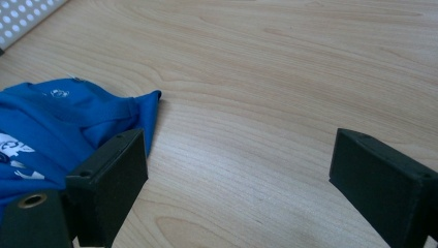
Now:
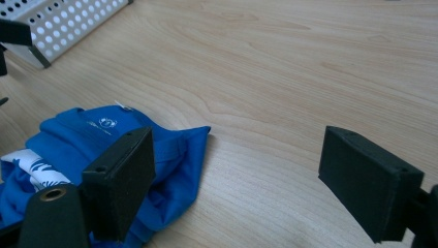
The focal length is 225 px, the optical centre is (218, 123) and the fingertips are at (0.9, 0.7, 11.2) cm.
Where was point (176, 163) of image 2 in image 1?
[127, 124]
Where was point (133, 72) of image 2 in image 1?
[90, 52]
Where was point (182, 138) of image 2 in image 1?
[133, 103]
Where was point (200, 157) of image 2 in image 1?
[152, 118]
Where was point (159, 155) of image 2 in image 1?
[108, 114]
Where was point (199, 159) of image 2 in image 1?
[151, 120]
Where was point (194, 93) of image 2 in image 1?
[148, 65]
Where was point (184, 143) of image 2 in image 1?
[135, 106]
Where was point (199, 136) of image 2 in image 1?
[149, 100]
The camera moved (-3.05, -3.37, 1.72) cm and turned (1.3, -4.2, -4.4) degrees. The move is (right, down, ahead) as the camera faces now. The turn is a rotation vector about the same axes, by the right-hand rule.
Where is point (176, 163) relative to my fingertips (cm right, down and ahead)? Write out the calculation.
Same point in image 1: (127, 124)
Lens distortion: small
Corrected for the turn = (127, 124) rotated by (-1.3, 4.2, 4.4) degrees = (146, 123)
Parallax in y = 123 - 163 = -40 px
Pixels from centre = 123 - 123 = 0 px
Depth = (focal length × move down - pixels from centre × move ahead) / parallax = (225 × (-3.37) - 0 × 1.72) / (-40) = (-758.25 - 0) / (-40) = -758.25 / (-40) = 19.0 cm
Right of the camera = (x - centre x) × depth / focal length = (176 - 218) × 19.0 / 225 = -3.5 cm
Down from the camera = (y - centre y) × depth / focal length = (163 - 123) × 19.0 / 225 = 3.4 cm
Offset = (right, down, depth) - fingertips = (-3.5, 3.4, 19.0) - (0.9, 0.7, 11.2) = (-4.4, 2.7, 7.8) cm
If I closed now, would that point be between the fingertips? no
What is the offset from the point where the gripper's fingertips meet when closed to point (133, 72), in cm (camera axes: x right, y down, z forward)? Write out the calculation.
Same point in image 1: (90, 52)
Lens distortion: small
Corrected for the turn = (90, 52) rotated by (-1.3, 4.2, 4.4) degrees = (117, 51)
Parallax in y = 51 - 72 = -21 px
Pixels from centre = 51 - 123 = -72 px
Depth = (focal length × move down - pixels from centre × move ahead) / parallax = (225 × (-3.37) - (-72) × 1.72) / (-21) = (-758.25 - (-123.84)) / (-21) = -634.41 / (-21) = 30.2 cm
Right of the camera = (x - centre x) × depth / focal length = (133 - 218) × 30.2 / 225 = -11.4 cm
Down from the camera = (y - centre y) × depth / focal length = (72 - 123) × 30.2 / 225 = -6.8 cm
Offset = (right, down, depth) - fingertips = (-11.4, -6.8, 30.2) - (0.9, 0.7, 11.2) = (-12.3, -7.5, 19.0) cm
If I closed now, would that point be between the fingertips? no
